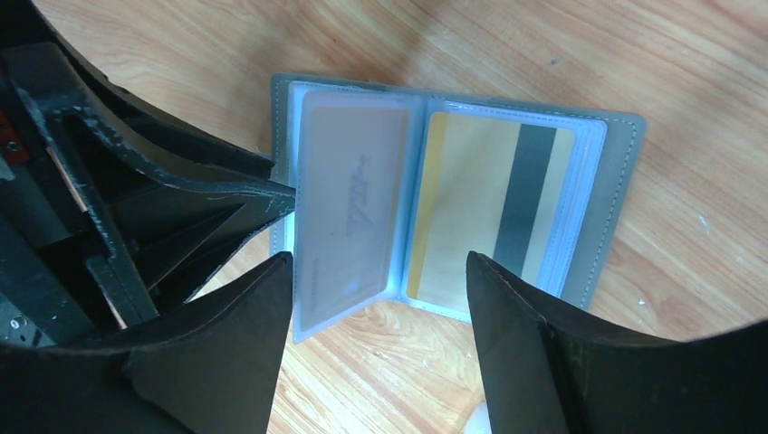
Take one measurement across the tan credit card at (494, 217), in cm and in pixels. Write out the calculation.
Physical size ≈ 5.5 cm
Edge pixels: (416, 206), (551, 226)
Size in pixels = √((551 − 416)² + (226 − 206)²) = 136 px
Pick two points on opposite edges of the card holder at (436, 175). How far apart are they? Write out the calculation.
Physical size ≈ 12.9 cm
Edge pixels: (296, 208), (617, 211)
Size in pixels = √((617 − 296)² + (211 − 208)²) = 321 px
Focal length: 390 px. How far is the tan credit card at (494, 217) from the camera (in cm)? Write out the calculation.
Depth = focal length × physical size ÷ size in pixels = 390 × 5.5 ÷ 136 = 15.8 cm
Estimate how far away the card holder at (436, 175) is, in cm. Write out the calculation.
Depth = focal length × physical size ÷ size in pixels = 390 × 12.9 ÷ 321 = 15.7 cm
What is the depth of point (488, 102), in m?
0.161
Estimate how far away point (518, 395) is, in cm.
8.9
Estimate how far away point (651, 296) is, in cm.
16.1
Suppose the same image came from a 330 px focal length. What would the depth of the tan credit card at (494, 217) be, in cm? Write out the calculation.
Depth = focal length × physical size ÷ size in pixels = 330 × 5.5 ÷ 136 = 13.3 cm
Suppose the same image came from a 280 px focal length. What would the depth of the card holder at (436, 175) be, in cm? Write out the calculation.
Depth = focal length × physical size ÷ size in pixels = 280 × 12.9 ÷ 321 = 11.3 cm
